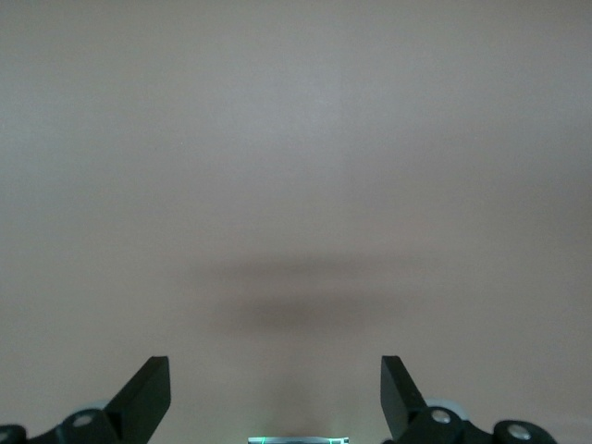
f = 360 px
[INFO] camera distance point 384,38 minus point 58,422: -5.1 in
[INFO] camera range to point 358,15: 21.9 in
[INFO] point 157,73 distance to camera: 22.8 in
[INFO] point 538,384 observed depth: 25.6 in
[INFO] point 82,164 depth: 23.9 in
